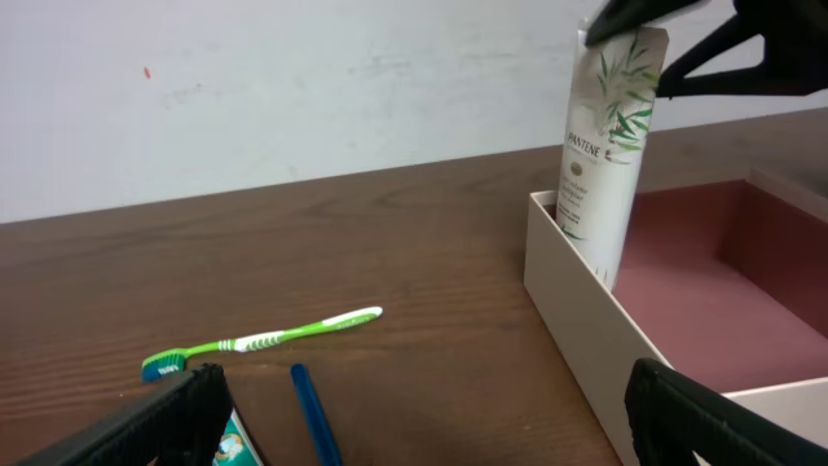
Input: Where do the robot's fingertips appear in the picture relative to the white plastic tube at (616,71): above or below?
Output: Below
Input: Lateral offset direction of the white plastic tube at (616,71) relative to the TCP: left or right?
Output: Right
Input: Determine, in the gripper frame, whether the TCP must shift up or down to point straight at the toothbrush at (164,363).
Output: Down
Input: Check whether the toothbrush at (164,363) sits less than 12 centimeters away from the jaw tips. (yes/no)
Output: No
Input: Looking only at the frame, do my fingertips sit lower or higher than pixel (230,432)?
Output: Higher
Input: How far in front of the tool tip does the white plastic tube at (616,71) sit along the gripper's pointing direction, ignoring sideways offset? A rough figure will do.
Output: 7 inches
